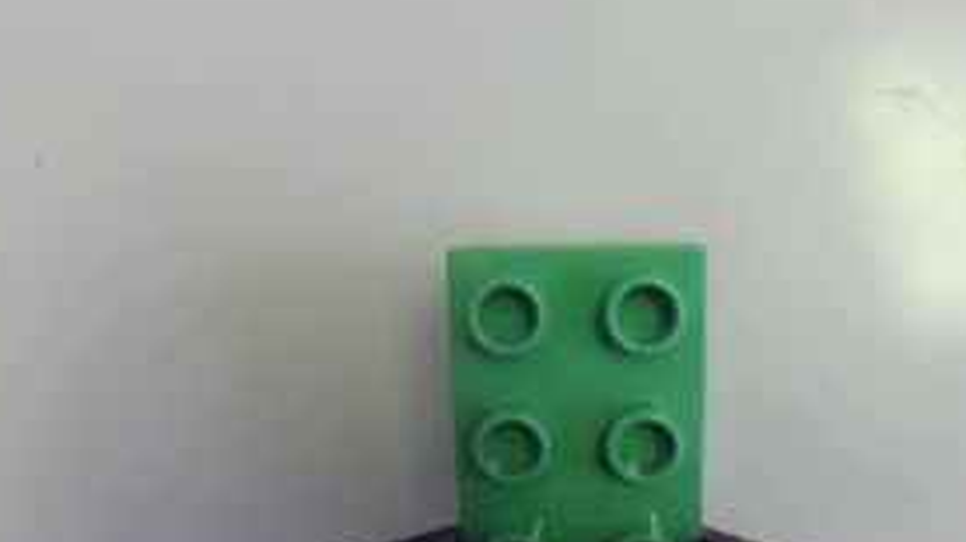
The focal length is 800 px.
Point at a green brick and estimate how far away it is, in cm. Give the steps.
Pixel: (579, 337)
Opposite edges: (456, 472), (698, 472)
Span in pixels = 698 - 456 = 242 px
True span ~ 3.3 cm
Distance from the camera = focal length * true span / span in pixels = 800 * 3.3 / 242 = 10.9 cm
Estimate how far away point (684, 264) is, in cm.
10.3
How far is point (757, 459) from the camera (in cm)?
12.7
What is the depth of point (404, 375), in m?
0.13
